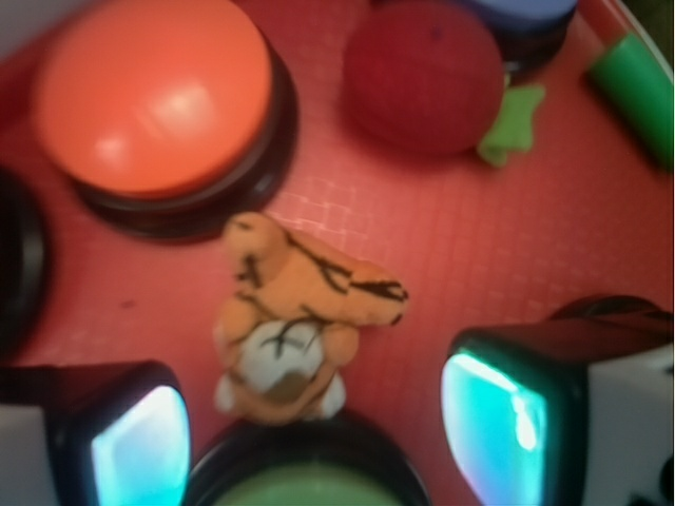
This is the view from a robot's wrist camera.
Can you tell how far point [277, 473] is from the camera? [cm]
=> approximately 8.9 cm
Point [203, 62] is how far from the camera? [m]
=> approximately 0.100 m
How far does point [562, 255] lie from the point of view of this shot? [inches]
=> approximately 5.4 in
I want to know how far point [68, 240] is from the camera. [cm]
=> approximately 12.3 cm
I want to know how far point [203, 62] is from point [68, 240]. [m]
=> approximately 0.081 m
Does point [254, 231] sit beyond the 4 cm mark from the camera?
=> yep
